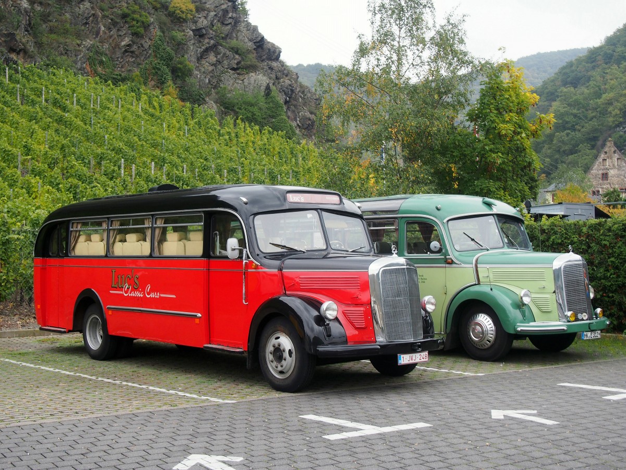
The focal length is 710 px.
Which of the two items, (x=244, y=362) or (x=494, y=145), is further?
(x=494, y=145)

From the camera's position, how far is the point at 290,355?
9141 mm

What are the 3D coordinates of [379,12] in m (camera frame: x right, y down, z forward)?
(2.88, -9.58, 30.36)

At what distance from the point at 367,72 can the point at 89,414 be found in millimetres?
24143

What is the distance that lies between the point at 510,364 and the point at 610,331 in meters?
4.58

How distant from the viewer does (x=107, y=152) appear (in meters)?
39.2

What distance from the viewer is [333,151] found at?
29125mm

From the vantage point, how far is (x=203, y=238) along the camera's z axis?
1068 centimetres

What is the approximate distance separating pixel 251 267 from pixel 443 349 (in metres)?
4.90

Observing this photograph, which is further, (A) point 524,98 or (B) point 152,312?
(A) point 524,98

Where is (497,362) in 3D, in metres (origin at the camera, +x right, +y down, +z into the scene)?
(3.10, 2.14, 11.84)

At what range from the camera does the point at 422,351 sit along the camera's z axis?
9.41 meters

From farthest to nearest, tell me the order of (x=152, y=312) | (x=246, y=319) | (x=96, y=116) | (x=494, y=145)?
(x=96, y=116)
(x=494, y=145)
(x=152, y=312)
(x=246, y=319)

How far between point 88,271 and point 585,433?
369 inches

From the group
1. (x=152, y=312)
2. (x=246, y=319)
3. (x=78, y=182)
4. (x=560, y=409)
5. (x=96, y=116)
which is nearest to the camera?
(x=560, y=409)

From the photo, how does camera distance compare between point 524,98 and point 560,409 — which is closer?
point 560,409

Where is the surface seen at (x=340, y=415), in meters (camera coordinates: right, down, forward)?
(0.30, 1.98, 7.73)

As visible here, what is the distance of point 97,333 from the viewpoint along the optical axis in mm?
13053

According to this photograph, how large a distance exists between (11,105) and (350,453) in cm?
4764

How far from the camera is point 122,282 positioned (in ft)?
40.5

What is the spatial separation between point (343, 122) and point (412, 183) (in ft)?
13.9

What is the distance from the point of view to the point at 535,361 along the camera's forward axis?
12064mm

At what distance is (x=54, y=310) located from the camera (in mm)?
13959
